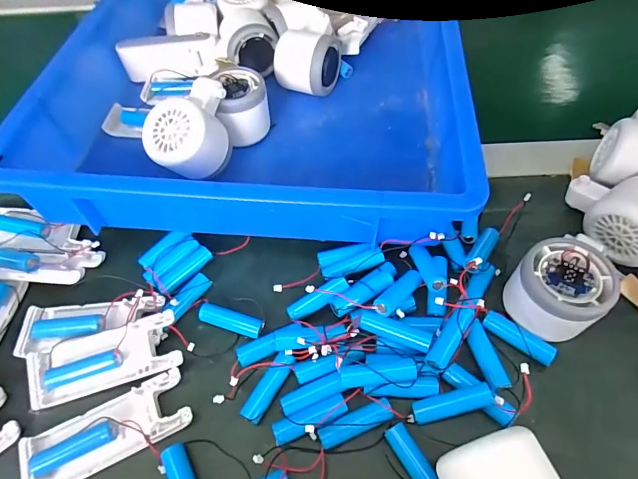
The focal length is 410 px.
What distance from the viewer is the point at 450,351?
10.83 inches

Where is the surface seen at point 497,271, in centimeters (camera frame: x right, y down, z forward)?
(14.2, 2.5, 33.1)

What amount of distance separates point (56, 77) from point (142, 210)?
0.477 feet

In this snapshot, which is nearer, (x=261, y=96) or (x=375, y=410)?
(x=375, y=410)

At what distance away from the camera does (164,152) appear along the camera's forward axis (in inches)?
13.01

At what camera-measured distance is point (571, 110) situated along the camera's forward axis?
880mm

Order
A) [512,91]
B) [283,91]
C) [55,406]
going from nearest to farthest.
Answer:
1. [55,406]
2. [283,91]
3. [512,91]

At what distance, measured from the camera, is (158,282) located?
327mm

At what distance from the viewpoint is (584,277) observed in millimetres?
276

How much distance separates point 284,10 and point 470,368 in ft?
1.289

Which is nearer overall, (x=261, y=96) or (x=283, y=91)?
(x=261, y=96)

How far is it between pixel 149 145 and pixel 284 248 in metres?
0.138

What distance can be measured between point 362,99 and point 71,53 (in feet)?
0.922

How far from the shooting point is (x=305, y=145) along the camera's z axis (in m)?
0.408

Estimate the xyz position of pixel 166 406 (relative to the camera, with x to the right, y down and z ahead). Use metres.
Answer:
(-0.106, 0.116, 0.287)

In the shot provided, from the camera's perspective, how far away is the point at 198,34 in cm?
43.3

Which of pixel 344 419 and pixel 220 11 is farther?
pixel 220 11

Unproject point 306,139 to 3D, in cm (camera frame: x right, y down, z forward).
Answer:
(-1.2, -10.0, 41.1)

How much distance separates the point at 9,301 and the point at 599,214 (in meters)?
0.470

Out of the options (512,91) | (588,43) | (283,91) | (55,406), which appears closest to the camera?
(55,406)

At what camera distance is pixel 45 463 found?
0.858 feet

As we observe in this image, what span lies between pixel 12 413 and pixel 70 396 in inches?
1.51

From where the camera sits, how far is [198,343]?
312 mm
